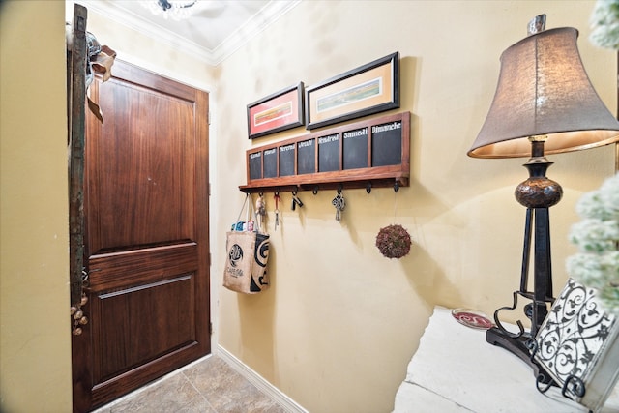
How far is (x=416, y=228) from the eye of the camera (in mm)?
1019

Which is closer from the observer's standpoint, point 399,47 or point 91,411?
point 399,47

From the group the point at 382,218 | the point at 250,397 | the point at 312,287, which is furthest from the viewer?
the point at 250,397

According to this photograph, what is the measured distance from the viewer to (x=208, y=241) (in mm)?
2004

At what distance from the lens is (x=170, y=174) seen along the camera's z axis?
1.77 meters

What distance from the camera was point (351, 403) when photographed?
1.22m

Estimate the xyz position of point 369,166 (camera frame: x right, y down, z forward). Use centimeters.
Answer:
(27, -18, 110)

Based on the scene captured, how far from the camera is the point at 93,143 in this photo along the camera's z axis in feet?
4.78

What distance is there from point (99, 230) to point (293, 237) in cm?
119

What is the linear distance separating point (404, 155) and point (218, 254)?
167 centimetres

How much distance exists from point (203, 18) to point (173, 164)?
0.99 metres

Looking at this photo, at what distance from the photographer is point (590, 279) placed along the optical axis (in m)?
0.30

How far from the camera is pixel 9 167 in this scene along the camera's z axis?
0.41 meters

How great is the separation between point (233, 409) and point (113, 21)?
254 centimetres

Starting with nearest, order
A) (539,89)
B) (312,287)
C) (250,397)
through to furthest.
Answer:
(539,89) < (312,287) < (250,397)

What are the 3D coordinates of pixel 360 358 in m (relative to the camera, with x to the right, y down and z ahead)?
(0.25, 0.75, 1.19)

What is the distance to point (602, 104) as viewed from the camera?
0.51 m

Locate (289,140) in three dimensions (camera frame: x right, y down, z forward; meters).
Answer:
(-0.11, -0.38, 1.40)

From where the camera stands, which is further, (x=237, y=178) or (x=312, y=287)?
(x=237, y=178)

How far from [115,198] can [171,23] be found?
4.02 ft

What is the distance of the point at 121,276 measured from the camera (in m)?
1.57

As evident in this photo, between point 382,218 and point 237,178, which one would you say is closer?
point 382,218

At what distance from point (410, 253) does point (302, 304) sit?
0.72 m
